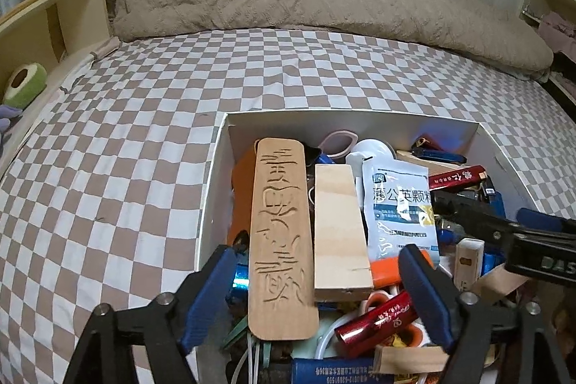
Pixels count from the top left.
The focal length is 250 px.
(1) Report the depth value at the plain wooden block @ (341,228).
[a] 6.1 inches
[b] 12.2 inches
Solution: a
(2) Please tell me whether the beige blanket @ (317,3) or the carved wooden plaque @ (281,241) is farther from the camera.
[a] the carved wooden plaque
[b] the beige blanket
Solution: b
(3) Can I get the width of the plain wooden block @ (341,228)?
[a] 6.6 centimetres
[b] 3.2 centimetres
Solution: b
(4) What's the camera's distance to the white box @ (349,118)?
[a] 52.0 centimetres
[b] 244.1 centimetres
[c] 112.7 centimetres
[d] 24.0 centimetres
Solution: d
